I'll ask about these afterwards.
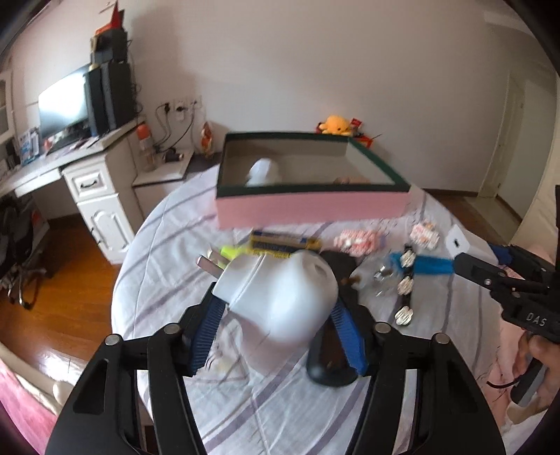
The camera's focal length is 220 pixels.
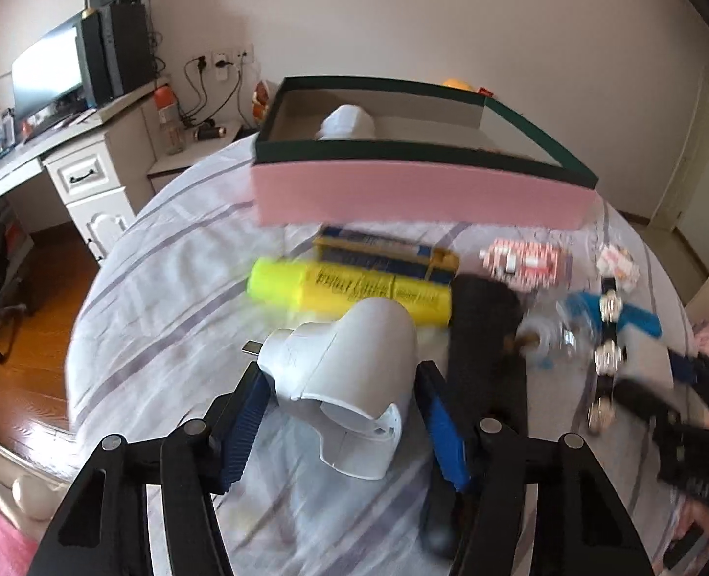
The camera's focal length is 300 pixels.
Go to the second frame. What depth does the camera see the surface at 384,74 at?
101.3 centimetres
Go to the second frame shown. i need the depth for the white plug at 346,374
8.4 centimetres
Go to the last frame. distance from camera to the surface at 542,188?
18.8 centimetres
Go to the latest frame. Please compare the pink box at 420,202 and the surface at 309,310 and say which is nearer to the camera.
the surface at 309,310
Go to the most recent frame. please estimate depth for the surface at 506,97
110.8 centimetres
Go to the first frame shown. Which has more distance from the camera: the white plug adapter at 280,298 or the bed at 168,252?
the bed
